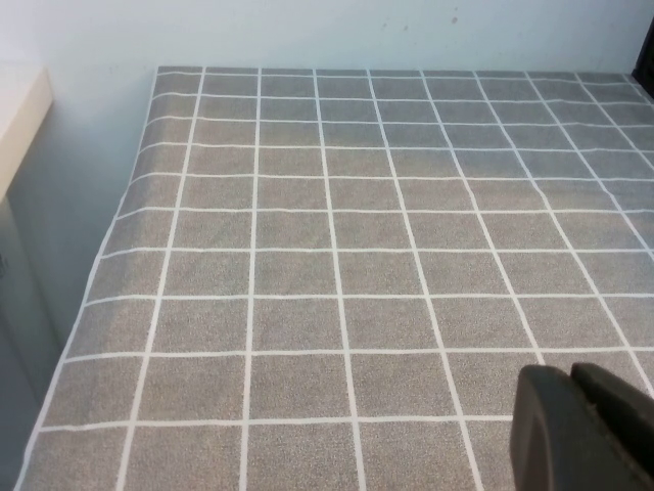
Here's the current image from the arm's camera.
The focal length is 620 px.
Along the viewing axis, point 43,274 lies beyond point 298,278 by 0.383 meters.
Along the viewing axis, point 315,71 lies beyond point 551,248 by 0.196 meters.
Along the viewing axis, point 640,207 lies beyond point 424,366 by 0.118 meters.
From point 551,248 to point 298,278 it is 0.168 meters.
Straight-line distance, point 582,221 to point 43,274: 0.617 meters.
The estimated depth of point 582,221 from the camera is 0.429 meters.
